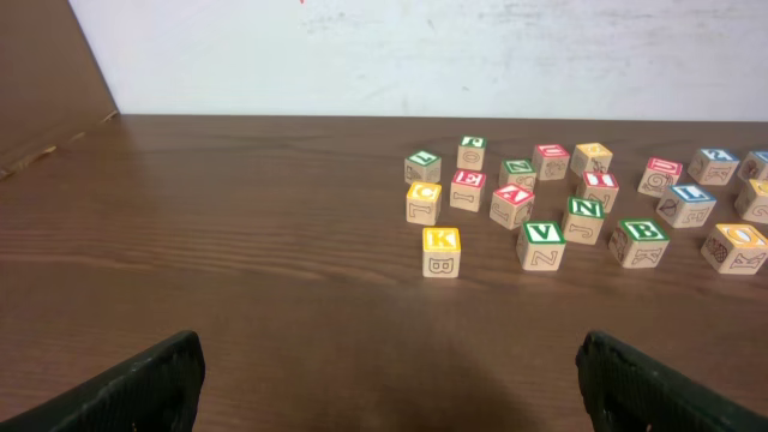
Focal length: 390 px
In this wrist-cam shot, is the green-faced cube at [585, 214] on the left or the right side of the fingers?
right
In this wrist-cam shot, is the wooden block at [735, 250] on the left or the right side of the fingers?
right
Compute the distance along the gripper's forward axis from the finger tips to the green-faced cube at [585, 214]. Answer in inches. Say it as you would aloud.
nine inches
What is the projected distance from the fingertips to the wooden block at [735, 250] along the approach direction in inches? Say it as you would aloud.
eight inches
